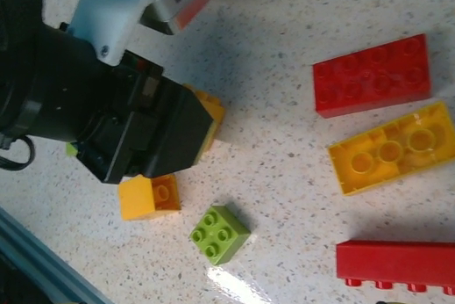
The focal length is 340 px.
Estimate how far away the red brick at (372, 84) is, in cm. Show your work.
True size ≈ 3.4 cm
Endpoints: (366, 49), (377, 107)
Size in the image = √((377 − 366)² + (107 − 49)²) = 59 px
Depth = focal length × true size / size in the image = 340 × 3.4 / 59 = 19.6 cm
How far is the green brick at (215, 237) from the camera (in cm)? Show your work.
True size ≈ 3.5 cm
Endpoints: (202, 251), (236, 217)
Size in the image = √((236 − 202)² + (251 − 217)²) = 48 px
Depth = focal length × true size / size in the image = 340 × 3.5 / 48 = 24.8 cm
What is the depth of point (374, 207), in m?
0.211
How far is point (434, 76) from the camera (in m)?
0.197
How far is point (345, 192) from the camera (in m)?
0.199
